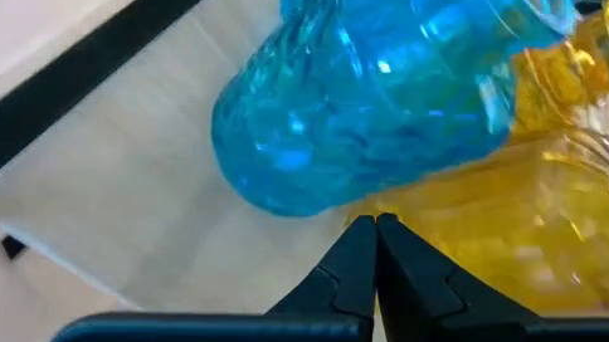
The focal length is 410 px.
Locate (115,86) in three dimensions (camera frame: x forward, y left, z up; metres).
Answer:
(0.139, 0.062, 0.028)

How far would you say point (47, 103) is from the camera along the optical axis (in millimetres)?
101

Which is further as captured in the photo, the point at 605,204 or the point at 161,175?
the point at 161,175

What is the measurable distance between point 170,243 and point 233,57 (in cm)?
7.6

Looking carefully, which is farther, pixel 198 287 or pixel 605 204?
pixel 198 287

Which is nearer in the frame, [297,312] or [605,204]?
[297,312]

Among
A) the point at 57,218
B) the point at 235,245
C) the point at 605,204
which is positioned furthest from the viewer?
the point at 235,245

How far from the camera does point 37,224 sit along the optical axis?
0.120m

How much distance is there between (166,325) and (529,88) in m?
0.144

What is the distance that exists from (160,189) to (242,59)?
0.062 meters

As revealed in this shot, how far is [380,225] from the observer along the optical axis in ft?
0.314

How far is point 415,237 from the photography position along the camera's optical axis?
88 millimetres

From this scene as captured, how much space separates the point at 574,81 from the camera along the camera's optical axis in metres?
0.137

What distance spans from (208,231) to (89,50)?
0.066 metres

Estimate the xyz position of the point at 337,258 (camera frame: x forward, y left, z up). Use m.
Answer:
(0.077, -0.006, -0.016)

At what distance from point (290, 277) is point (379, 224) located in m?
0.066

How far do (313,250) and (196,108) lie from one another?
2.73 inches

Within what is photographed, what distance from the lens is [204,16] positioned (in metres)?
0.163

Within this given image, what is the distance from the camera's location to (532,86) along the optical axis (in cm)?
13.8

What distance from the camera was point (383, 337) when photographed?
0.164 m

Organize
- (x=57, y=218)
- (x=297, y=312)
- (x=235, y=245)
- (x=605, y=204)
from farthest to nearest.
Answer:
(x=235, y=245) > (x=57, y=218) > (x=605, y=204) > (x=297, y=312)

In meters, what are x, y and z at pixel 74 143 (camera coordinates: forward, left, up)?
(0.129, 0.069, 0.008)

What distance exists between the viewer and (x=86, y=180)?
5.05 inches
